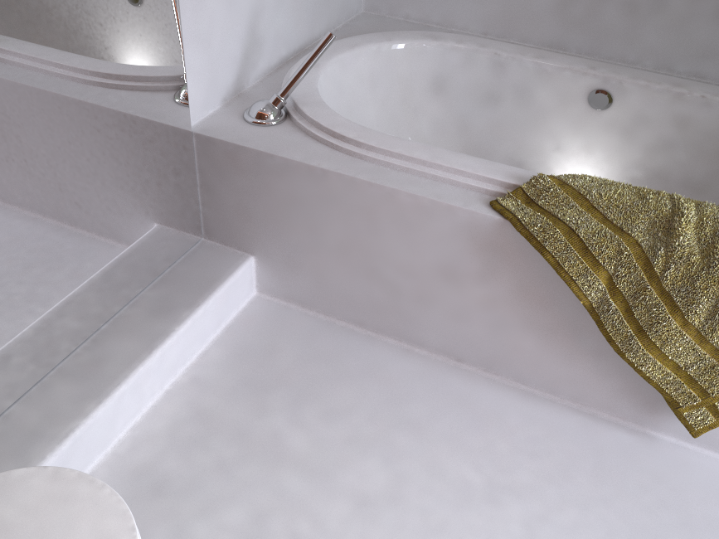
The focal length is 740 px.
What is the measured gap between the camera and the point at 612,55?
232 cm

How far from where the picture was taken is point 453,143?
96.8 inches

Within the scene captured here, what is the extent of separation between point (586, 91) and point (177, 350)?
1408 mm

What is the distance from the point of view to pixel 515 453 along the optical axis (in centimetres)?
165

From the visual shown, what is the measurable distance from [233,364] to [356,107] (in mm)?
924

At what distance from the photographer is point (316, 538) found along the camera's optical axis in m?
1.45

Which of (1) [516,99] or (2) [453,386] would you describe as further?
(1) [516,99]

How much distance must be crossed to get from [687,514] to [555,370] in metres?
0.41

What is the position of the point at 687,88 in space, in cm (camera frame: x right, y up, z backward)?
(94, 52, -211)

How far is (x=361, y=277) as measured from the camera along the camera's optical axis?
1845 mm

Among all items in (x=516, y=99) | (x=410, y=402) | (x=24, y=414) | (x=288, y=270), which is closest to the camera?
(x=24, y=414)

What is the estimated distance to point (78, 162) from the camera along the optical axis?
58.2 inches

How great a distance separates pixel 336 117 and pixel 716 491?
1223 millimetres

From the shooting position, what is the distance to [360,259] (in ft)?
5.94

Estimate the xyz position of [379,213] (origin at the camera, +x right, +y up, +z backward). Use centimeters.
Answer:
(5, 13, -171)

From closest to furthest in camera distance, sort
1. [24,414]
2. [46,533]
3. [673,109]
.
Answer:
[46,533], [24,414], [673,109]

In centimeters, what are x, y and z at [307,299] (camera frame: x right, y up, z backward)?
(-14, -8, -197)

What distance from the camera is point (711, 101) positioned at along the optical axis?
2.08 meters

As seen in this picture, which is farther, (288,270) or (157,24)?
(288,270)

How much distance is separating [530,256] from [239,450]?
2.51 feet

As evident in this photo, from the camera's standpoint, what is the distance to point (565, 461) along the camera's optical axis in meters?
1.64

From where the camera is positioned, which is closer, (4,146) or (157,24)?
(4,146)

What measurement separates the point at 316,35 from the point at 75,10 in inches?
42.3
